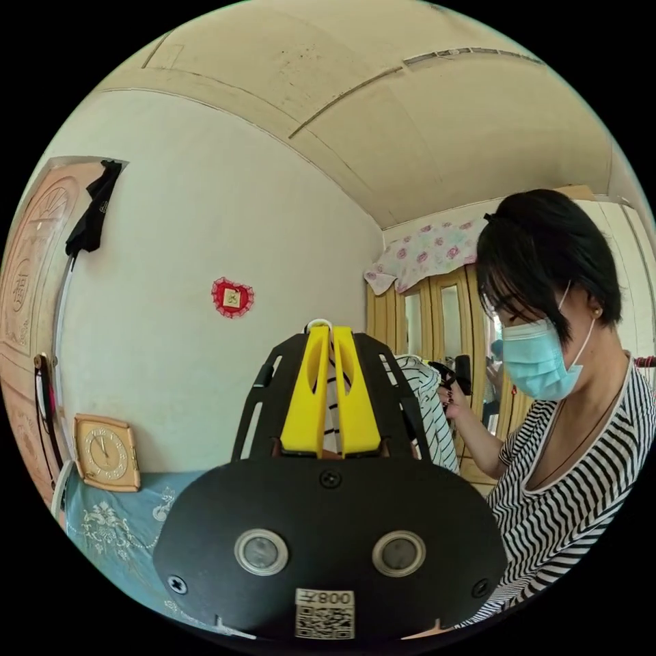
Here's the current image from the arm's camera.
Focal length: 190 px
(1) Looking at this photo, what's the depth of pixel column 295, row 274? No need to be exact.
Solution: 149 cm
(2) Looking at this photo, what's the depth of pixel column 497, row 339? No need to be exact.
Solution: 135 cm
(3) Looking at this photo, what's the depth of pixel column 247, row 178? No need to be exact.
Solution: 110 cm
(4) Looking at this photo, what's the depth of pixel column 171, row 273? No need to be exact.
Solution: 81 cm
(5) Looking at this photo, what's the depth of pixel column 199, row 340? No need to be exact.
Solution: 95 cm
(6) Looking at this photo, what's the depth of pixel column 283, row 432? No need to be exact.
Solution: 6 cm
